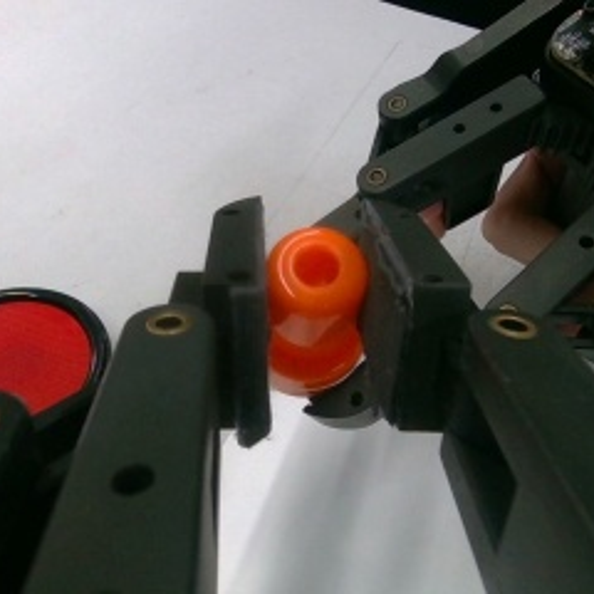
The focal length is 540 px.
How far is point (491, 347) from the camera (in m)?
0.07
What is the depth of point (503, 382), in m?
0.07
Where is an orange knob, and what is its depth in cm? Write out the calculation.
Location: (315, 263)
Endpoints: (318, 228), (318, 389)
Span in the image = 389 - 228 = 161 px
Actual span ≈ 3.2 cm
Depth = focal length × actual span / span in the image = 540 × 3.2 / 161 = 10.7 cm
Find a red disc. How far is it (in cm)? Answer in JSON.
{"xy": [13, 350], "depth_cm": 18.8}
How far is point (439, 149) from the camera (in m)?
0.13
